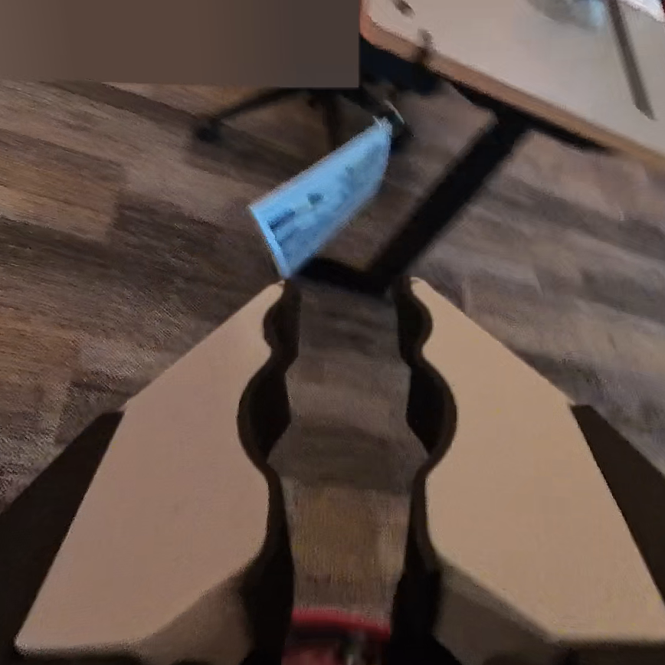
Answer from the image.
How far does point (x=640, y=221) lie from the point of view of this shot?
Around 245.2 centimetres
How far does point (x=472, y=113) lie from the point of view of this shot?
Around 232.2 centimetres
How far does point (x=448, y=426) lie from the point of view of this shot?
Around 9.2 centimetres
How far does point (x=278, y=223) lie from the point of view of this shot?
Around 111.7 centimetres
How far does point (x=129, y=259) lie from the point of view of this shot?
Around 149.2 centimetres
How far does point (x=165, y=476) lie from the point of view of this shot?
Around 8.4 centimetres
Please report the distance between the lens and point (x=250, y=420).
Around 9.5 centimetres
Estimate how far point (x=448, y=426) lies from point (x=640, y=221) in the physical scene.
Around 270.4 centimetres
